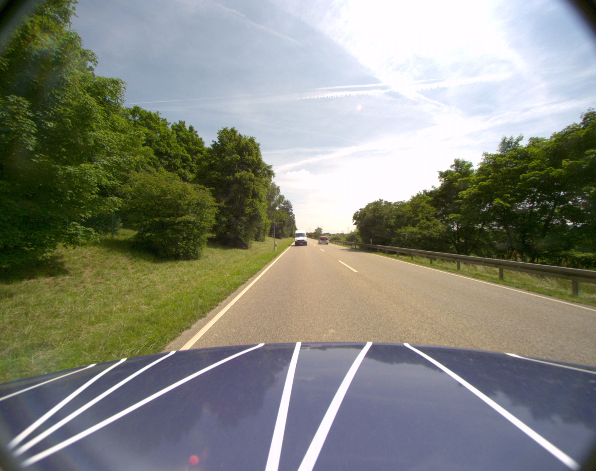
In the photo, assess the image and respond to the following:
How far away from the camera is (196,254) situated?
13.8 meters

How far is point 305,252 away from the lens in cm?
2058

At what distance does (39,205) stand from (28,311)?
3100mm

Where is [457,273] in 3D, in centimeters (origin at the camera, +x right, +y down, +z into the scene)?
(697, 157, 923)

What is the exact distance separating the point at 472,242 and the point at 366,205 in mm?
13224

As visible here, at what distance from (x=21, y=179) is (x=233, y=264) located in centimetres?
946

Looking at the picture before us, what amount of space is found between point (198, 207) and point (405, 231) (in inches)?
686

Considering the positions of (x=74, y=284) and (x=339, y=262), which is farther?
(x=339, y=262)

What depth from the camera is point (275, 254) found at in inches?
700

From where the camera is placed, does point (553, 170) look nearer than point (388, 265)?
No

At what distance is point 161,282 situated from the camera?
8608 mm

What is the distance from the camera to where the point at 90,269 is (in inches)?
339

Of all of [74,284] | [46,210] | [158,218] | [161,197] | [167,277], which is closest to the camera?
[46,210]

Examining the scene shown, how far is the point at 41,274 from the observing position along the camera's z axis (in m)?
7.04

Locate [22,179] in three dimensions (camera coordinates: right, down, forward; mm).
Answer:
(-8457, -1776, 6394)

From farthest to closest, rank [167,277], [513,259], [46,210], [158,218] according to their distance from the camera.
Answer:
[513,259] > [158,218] > [167,277] > [46,210]

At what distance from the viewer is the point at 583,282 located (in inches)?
208

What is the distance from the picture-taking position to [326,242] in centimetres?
3570

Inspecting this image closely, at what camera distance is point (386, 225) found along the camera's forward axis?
2264cm

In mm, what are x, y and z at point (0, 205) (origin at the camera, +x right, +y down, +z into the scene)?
(-7960, -848, 5578)

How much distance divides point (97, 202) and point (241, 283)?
20.2ft

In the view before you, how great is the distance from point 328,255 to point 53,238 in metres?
14.6

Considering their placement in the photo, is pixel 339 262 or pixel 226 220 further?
pixel 226 220
